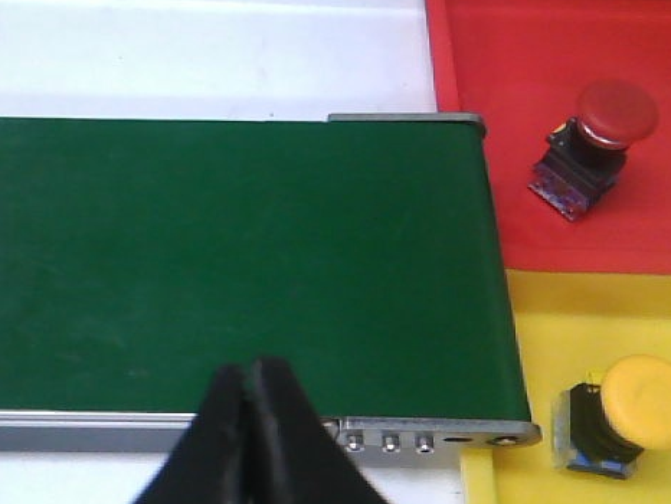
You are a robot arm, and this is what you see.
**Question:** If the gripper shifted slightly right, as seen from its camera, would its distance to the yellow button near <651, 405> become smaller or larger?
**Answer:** smaller

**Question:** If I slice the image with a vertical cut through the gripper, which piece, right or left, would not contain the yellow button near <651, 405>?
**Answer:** left

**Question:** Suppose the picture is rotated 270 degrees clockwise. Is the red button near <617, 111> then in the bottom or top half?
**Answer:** top

